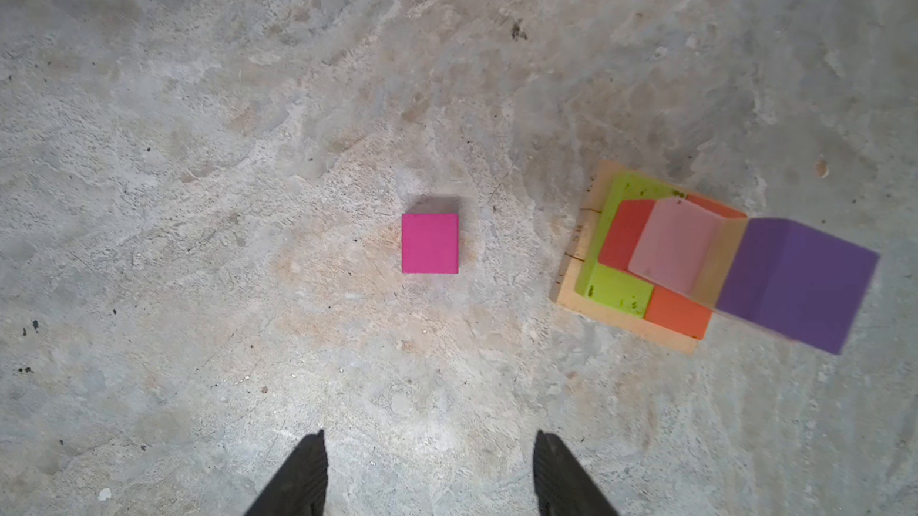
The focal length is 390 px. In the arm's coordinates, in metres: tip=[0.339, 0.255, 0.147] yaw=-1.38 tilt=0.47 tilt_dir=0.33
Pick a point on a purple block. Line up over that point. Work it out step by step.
Purple block: pixel (793, 282)
Spot straight below the gripper: (441, 326)
Offset right in the picture: about 0.105 m
Offset up in the picture: about 0.037 m
Picture right, in the arm's axes = (cos(yaw), sin(yaw)) = (cos(-1.38), sin(-1.38)) = (0.190, -0.982)
Picture up, in the arm's axes = (-sin(yaw), cos(yaw)) = (0.982, 0.190)
Move = offset right * picture right + offset up * picture up = 0.105 * (0.190, -0.982) + 0.037 * (0.982, 0.190) = (0.056, -0.096) m
Goal = tip + move = (0.339, 0.255) + (0.056, -0.096) = (0.395, 0.159) m
Distance to move = sqrt(0.056^2 + (-0.096)^2) = 0.111 m
Lined up before the move (within 0.02 m)? 0.111 >= 0.02, so no
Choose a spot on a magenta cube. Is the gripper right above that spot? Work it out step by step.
Magenta cube: pixel (429, 244)
Spot straight below the gripper: (441, 326)
Offset right in the picture: about -0.006 m
Offset up in the picture: about 0.044 m
Picture right, in the arm's axes = (cos(yaw), sin(yaw)) = (cos(-1.38), sin(-1.38)) = (0.190, -0.982)
Picture up, in the arm's axes = (-sin(yaw), cos(yaw)) = (0.982, 0.190)
Move = offset right * picture right + offset up * picture up = -0.006 * (0.190, -0.982) + 0.044 * (0.982, 0.190) = (0.042, 0.014) m
Goal = tip + move = (0.339, 0.255) + (0.042, 0.014) = (0.381, 0.269) m
Distance to move = sqrt(0.042^2 + 0.014^2) = 0.044 m
Lined up (within 0.02 m)? 0.044 >= 0.02, so no
